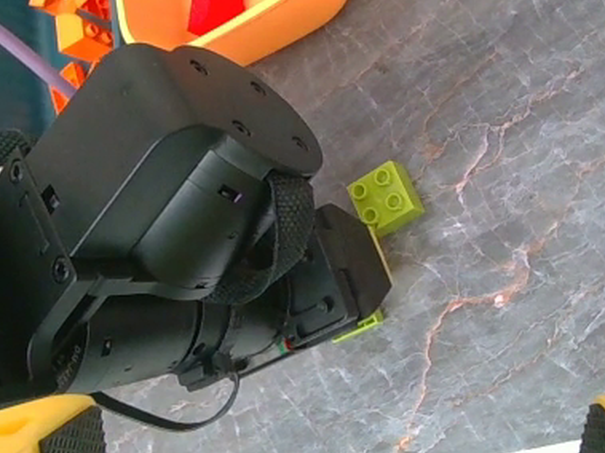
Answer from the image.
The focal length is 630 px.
Question: depth of pixel (249, 13)
Answer: The camera is 353 mm from pixel (249, 13).

Question: Between pixel (243, 281) and the square brick @ (387, 196), what's the distance?
Answer: Just about 155 mm.

Question: At what distance from the camera does the square brick @ (387, 196) appear?
Answer: The square brick @ (387, 196) sits about 346 mm away.

Question: depth from camera for pixel (187, 187)
Answer: Estimated at 172 mm.

Question: Of pixel (323, 182) and pixel (243, 281), which is a longer way from the camera?
Answer: Pixel (323, 182) is farther.

